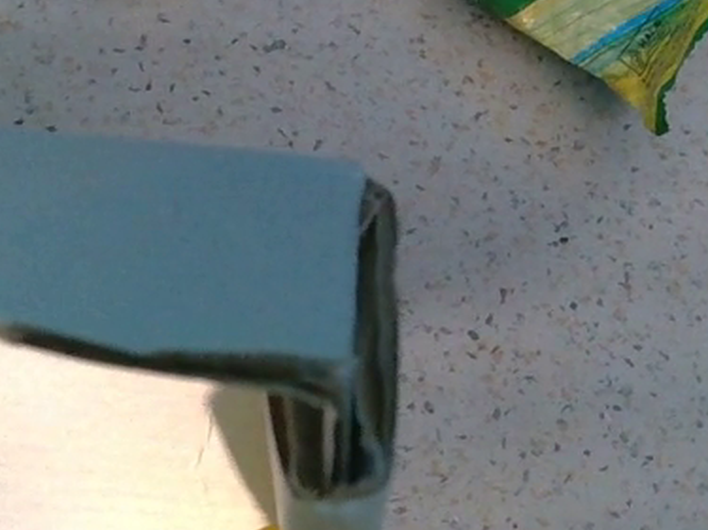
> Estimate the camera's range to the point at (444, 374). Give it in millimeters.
199
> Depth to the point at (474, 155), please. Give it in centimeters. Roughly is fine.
23
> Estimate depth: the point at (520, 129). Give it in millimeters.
233
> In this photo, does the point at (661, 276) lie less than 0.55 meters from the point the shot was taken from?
Yes
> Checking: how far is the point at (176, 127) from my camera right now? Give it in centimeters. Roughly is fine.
20
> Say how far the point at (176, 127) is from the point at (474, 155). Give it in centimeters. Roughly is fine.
9
